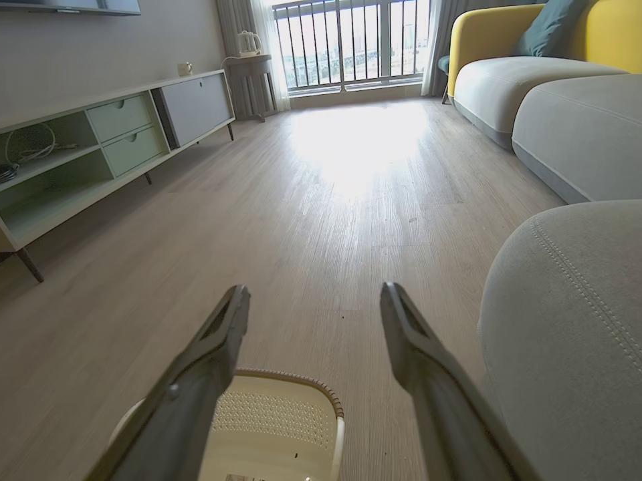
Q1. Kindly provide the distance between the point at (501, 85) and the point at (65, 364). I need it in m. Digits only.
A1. 1.99

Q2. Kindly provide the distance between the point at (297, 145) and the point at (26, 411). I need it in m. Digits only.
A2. 1.96

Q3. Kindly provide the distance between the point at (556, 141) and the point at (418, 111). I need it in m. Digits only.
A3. 1.73

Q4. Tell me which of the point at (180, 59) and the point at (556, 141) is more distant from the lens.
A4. point at (180, 59)

